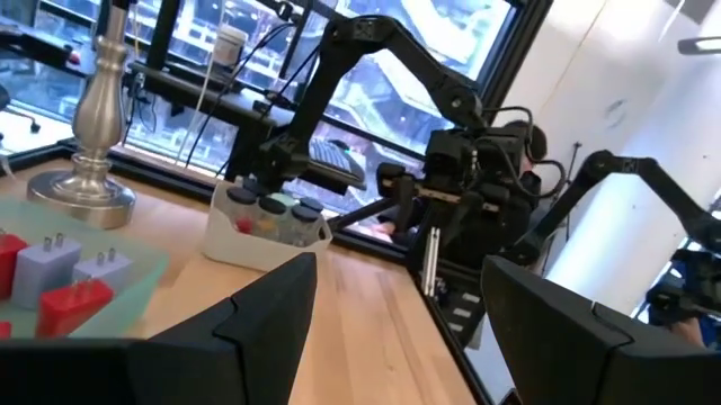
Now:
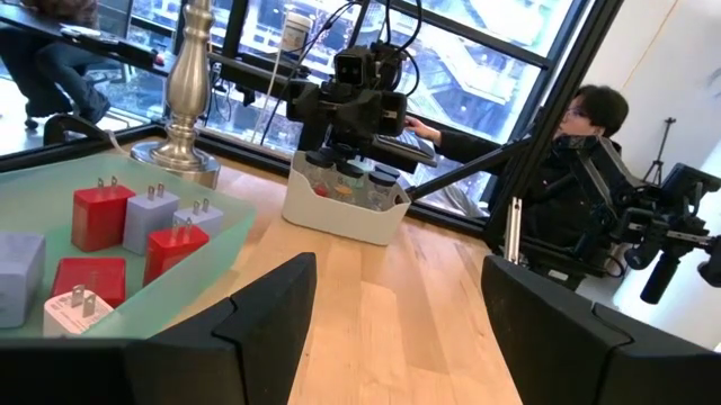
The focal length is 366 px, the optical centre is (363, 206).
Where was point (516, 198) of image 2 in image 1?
[435, 228]
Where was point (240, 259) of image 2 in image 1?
[151, 306]
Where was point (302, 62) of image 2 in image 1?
[235, 75]
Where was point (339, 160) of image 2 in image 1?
[263, 194]
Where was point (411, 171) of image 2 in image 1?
[342, 193]
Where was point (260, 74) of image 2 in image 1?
[188, 90]
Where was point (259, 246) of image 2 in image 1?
[174, 289]
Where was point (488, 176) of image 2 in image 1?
hidden
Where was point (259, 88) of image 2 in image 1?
[187, 103]
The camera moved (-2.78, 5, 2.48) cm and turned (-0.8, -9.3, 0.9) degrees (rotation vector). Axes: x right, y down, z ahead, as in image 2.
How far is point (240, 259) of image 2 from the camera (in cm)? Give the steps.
Match in image 1: (151, 306)
Lens distortion: small
Corrected for the turn = (151, 306) rotated by (0.8, 9.3, -0.9) degrees = (226, 296)
Shift in y = 296 - 259 = 37 px
Pixels from centre = 296 - 206 = 90 px
Depth = (focal length * move down - pixels from centre * move ahead) / shift = (366 * 5 - 90 * 2.48) / 37 = (1830 - 223.2) / 37 = 1606.8 / 37 = 43.4 cm
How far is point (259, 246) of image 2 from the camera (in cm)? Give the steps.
Match in image 1: (174, 289)
Lens distortion: small
Corrected for the turn = (174, 289) rotated by (0.8, 9.3, -0.9) degrees = (246, 281)
Shift in y = 281 - 246 = 35 px
Pixels from centre = 281 - 206 = 75 px
Depth = (focal length * move down - pixels from centre * move ahead) / shift = (366 * 5 - 75 * 2.48) / 35 = (1830 - 186) / 35 = 1644 / 35 = 47.0 cm
